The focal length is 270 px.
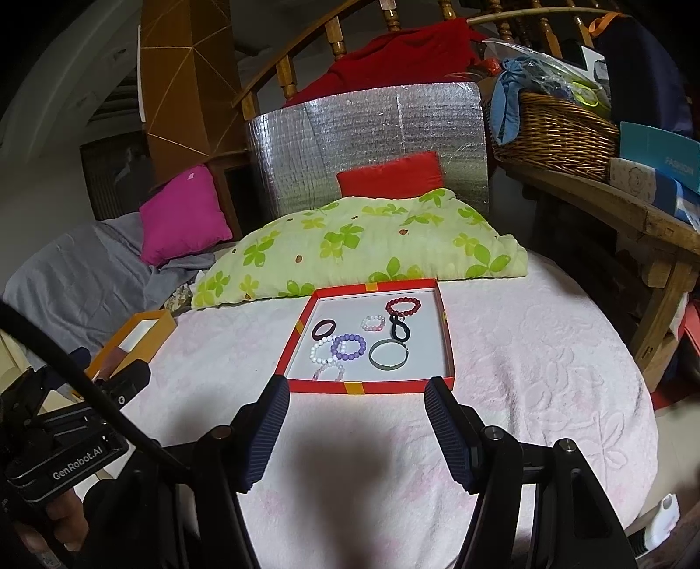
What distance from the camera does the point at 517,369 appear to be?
34.8 centimetres

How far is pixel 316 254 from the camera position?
620mm

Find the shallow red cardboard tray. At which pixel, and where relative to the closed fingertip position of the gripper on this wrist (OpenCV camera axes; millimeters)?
[376,388], offset (29, 72, 226)

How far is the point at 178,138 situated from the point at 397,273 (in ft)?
3.649

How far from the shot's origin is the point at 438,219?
62.4cm

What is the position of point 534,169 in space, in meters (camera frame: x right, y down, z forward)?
(0.509, -0.393, 0.559)

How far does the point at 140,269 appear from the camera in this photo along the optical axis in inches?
28.62

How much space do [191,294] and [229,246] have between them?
0.277 m

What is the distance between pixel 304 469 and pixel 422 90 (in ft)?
3.830

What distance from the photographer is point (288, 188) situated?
111.4 cm

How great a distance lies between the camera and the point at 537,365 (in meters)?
0.342

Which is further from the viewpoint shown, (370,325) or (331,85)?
(331,85)

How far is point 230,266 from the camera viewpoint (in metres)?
0.694

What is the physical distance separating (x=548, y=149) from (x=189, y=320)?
109.2 cm

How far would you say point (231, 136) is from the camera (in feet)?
3.095

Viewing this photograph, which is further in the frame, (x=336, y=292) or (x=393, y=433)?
(x=336, y=292)

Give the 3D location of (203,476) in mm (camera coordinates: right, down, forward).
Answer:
(-42, 47, 55)

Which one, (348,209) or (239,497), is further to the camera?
(348,209)
